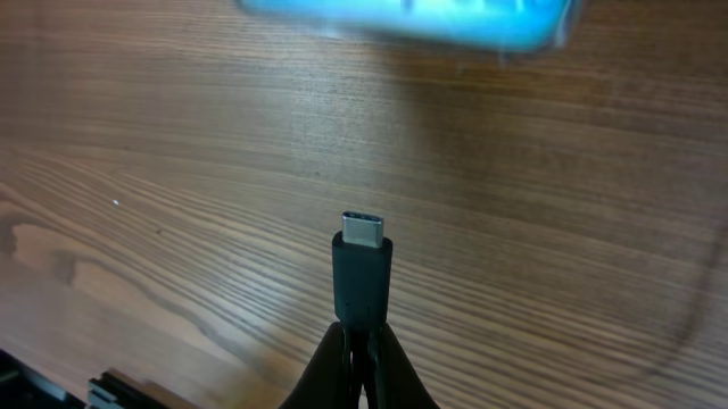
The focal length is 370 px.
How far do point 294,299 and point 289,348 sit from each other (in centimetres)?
4.4

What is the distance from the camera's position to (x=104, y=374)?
1.375ft

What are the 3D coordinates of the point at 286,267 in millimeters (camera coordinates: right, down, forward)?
(-62, 53, 307)

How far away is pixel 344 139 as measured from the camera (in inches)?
10.88

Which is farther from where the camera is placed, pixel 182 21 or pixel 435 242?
pixel 182 21

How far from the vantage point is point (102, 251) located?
1.308ft

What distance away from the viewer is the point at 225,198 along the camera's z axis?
12.81 inches

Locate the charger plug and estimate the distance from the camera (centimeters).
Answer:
(364, 267), 8.2 centimeters

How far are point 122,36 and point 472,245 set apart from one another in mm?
382

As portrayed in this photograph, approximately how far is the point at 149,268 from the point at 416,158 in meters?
0.295

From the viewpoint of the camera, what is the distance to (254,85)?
30.3 centimetres

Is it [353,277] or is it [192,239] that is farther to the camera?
[192,239]

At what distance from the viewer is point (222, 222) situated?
32.9 centimetres

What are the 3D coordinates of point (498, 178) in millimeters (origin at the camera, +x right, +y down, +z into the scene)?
(89, -16, 237)

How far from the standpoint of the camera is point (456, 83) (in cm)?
24.1

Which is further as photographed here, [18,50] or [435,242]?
[18,50]

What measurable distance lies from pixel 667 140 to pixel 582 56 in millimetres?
65

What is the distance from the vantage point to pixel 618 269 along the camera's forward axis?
21.5cm
